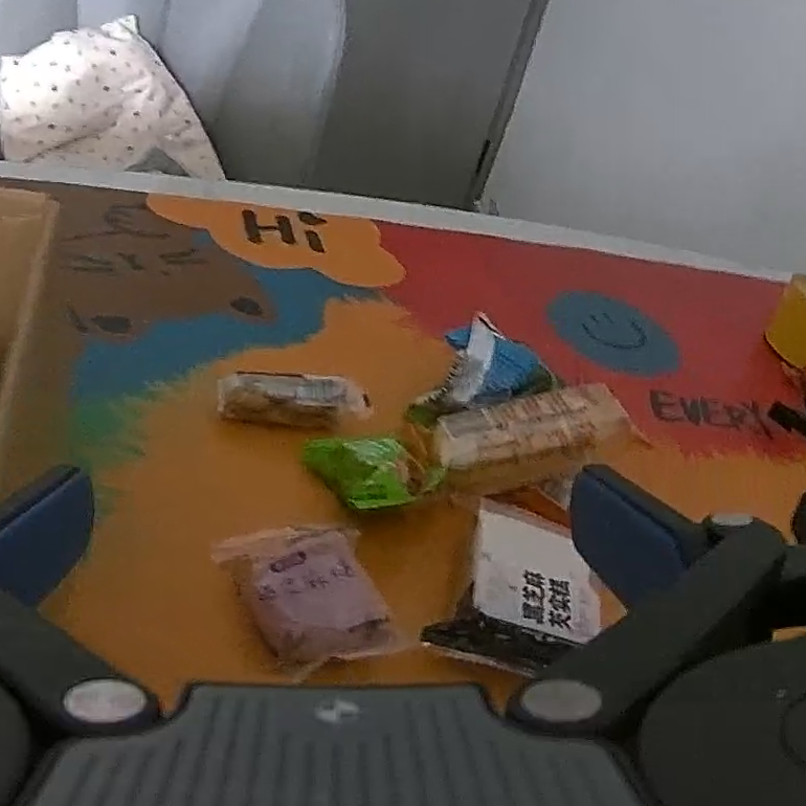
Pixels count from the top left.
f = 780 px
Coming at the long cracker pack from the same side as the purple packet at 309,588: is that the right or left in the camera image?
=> left
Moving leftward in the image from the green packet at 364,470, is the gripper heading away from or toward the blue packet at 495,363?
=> away from
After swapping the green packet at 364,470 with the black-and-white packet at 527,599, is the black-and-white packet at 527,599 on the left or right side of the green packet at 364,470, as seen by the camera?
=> left
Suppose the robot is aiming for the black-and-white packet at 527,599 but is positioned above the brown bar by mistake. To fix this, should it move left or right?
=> right
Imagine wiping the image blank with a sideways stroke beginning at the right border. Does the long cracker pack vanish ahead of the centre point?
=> yes
